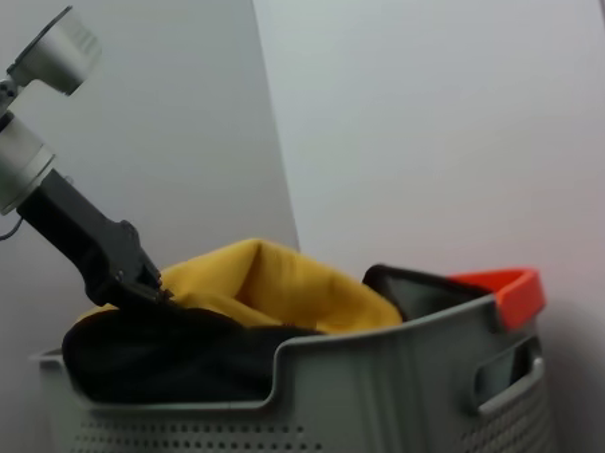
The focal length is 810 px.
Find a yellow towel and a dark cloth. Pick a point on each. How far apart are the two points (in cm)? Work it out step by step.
Yellow towel: pixel (258, 282), depth ≈ 61.7 cm
Dark cloth: pixel (180, 354), depth ≈ 55.4 cm
Gap in the image plane ≈ 7.0 cm
Depth gap = 61.7 - 55.4 = 6.3 cm
Straight-line distance = √(gap in the image plane² + depth gap²) = √(7.0² + 6.3²) = 9.4 cm
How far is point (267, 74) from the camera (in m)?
0.915
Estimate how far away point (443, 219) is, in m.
0.739
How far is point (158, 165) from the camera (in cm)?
85.7
